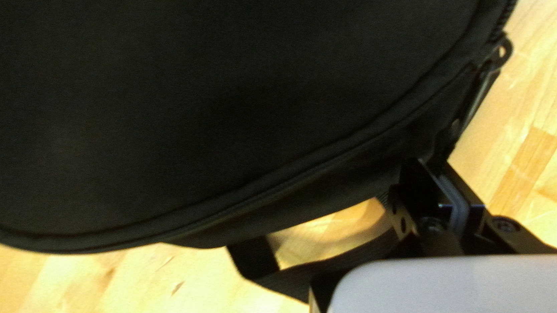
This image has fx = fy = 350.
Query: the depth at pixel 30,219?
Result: about 5.9 inches
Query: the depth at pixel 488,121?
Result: about 7.9 inches
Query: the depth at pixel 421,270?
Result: about 3.1 inches
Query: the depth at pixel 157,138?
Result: about 5.3 inches
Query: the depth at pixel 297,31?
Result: about 4.9 inches
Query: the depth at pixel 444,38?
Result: about 4.8 inches
